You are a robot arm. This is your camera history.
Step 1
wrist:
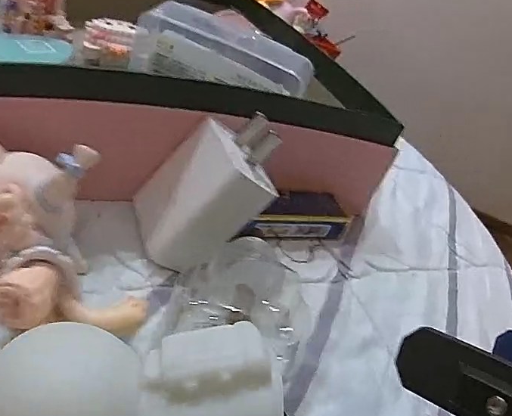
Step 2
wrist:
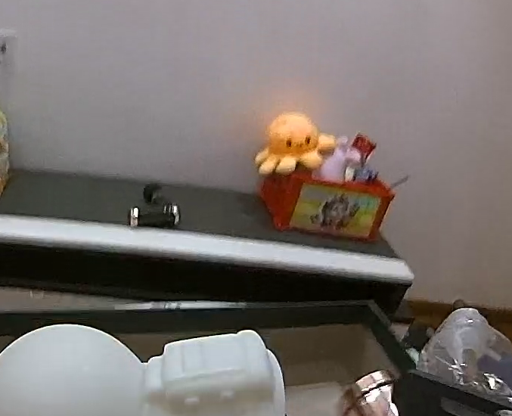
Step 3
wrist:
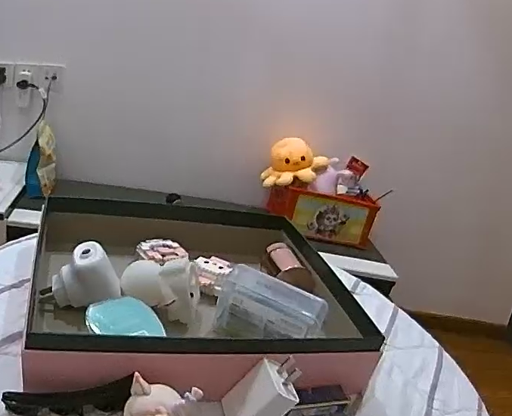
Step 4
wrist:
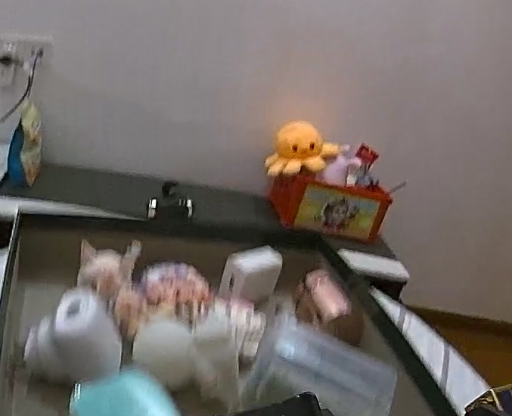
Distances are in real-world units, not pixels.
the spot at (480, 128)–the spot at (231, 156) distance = 97 cm
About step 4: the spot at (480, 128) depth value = 161 cm
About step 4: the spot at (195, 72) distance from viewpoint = 134 cm
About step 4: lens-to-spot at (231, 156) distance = 147 cm
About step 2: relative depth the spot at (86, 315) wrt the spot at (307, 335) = -8 cm
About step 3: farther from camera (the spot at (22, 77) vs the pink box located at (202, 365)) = the spot at (22, 77)
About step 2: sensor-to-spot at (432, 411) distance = 14 cm
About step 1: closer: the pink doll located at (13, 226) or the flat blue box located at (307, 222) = the pink doll
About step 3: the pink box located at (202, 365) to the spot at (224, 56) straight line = 129 cm
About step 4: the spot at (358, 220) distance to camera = 140 cm
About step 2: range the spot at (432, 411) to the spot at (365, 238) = 123 cm
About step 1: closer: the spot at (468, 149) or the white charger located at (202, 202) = the white charger located at (202, 202)
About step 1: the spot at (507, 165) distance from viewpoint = 212 cm
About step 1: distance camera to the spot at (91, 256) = 16 cm
